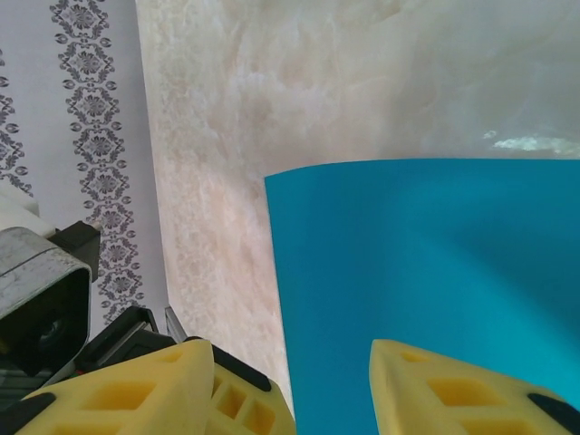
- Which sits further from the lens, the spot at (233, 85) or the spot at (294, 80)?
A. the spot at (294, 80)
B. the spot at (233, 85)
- B.
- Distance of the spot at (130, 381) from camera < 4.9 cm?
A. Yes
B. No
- B.
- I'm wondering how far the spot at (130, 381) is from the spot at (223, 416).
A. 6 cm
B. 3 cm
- A.
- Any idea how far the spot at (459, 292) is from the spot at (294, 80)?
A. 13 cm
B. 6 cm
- A.
